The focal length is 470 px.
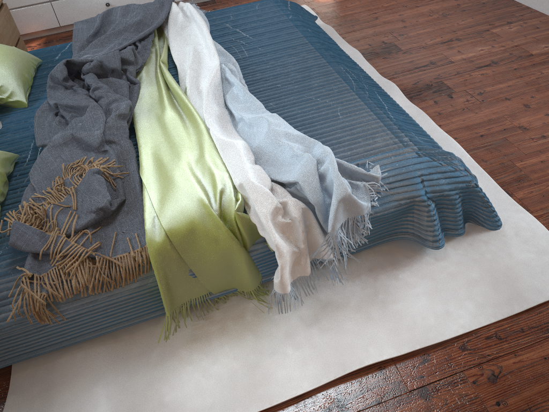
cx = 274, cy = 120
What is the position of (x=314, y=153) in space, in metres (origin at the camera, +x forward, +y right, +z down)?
(1.52, 0.13, 0.11)

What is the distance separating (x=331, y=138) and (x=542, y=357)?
89 centimetres

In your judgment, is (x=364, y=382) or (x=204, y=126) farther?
(x=204, y=126)

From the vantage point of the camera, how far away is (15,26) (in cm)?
299

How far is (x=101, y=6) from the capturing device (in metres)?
3.69

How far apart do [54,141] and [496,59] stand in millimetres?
2269

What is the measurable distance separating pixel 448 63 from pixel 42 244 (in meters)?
2.20

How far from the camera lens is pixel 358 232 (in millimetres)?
1490

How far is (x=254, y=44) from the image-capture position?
2.43 meters

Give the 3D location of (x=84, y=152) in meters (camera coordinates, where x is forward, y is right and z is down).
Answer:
(1.65, -0.67, 0.11)

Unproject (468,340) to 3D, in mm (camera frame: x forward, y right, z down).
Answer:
(1343, 558, 629)

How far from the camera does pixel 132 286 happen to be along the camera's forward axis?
1.37 m

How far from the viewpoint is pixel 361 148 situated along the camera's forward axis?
163cm

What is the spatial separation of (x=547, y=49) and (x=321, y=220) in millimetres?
1986

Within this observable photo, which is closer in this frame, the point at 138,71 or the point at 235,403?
the point at 235,403

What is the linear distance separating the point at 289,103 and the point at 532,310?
3.57 ft

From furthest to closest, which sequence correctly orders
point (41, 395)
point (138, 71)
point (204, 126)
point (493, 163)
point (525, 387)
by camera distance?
1. point (138, 71)
2. point (493, 163)
3. point (204, 126)
4. point (41, 395)
5. point (525, 387)

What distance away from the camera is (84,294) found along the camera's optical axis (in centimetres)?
135

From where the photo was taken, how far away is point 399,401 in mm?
1233

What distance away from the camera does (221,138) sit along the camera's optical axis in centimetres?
160

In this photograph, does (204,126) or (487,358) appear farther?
(204,126)

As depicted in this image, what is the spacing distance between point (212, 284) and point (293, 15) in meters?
1.71

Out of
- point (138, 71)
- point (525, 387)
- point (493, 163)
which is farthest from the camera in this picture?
point (138, 71)
